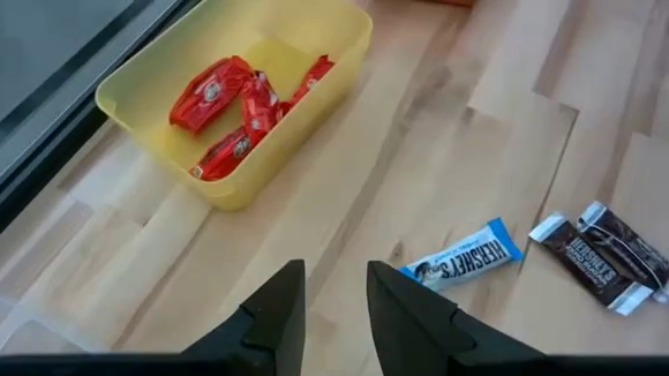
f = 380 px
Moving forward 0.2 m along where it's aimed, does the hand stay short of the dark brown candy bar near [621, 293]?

no

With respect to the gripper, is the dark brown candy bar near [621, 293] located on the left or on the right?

right

